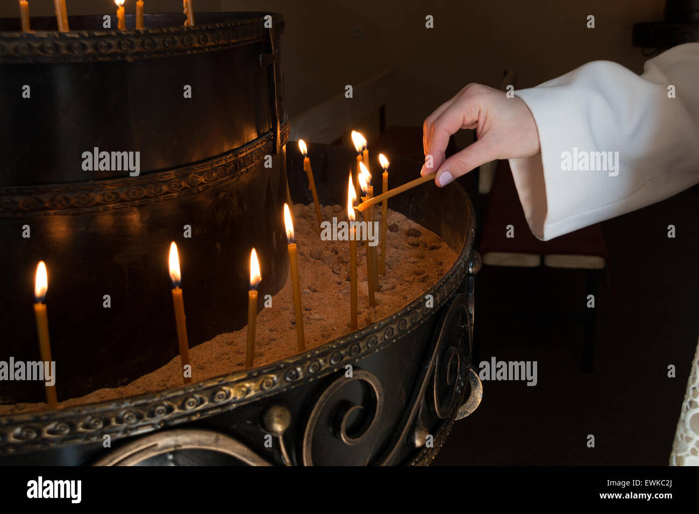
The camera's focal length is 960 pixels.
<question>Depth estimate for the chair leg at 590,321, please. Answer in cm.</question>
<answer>225.7 centimetres</answer>
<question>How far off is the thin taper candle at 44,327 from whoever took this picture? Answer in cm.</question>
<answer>89.7 centimetres</answer>
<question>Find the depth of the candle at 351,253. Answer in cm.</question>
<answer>112.2 centimetres</answer>
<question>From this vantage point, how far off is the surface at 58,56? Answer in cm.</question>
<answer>96.0 centimetres</answer>
